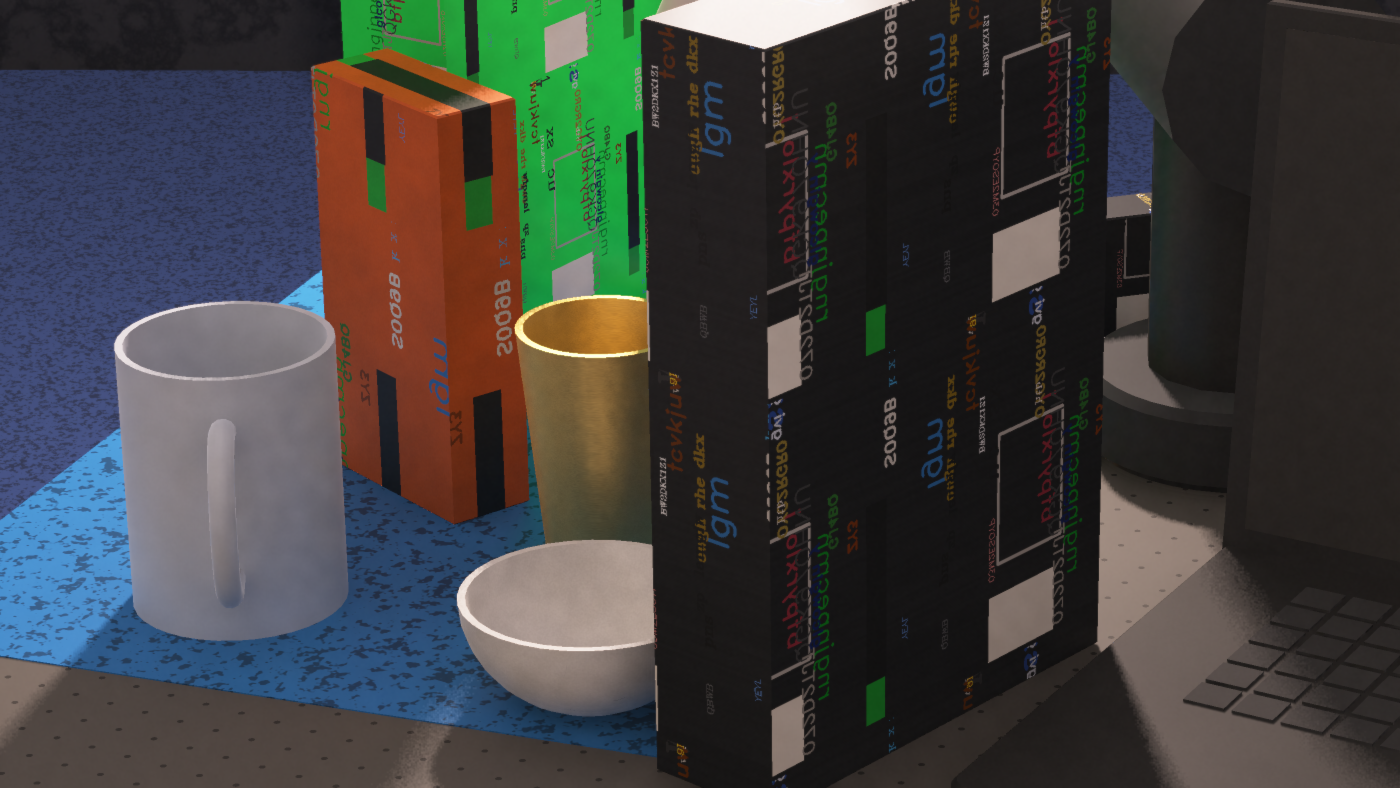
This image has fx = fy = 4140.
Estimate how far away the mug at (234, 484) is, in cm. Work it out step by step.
Real size ≈ 13.5 cm
Opposite edges: (222, 302), (246, 639)
Size in the image = sqrt((246 - 222)^2 + (639 - 302)^2) = 338 px
Distance from the camera = focal length * real size / size in the image = 4140 * 13.5 / 338 = 165.4 cm
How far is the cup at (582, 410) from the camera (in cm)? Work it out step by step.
Real size ≈ 9.7 cm
Opposite edges: (580, 297), (586, 539)
Size in the image = sqrt((586 - 580)^2 + (539 - 297)^2) = 242 px
Distance from the camera = focal length * real size / size in the image = 4140 * 9.7 / 242 = 165.9 cm
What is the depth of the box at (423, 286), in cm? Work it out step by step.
Real size ≈ 18.5 cm
Opposite edges: (411, 58), (436, 514)
Size in the image = sqrt((436 - 411)^2 + (514 - 58)^2) = 457 px
Distance from the camera = focal length * real size / size in the image = 4140 * 18.5 / 457 = 167.6 cm
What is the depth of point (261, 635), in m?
1.58
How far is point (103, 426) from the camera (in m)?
3.67
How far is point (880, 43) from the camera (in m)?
1.38
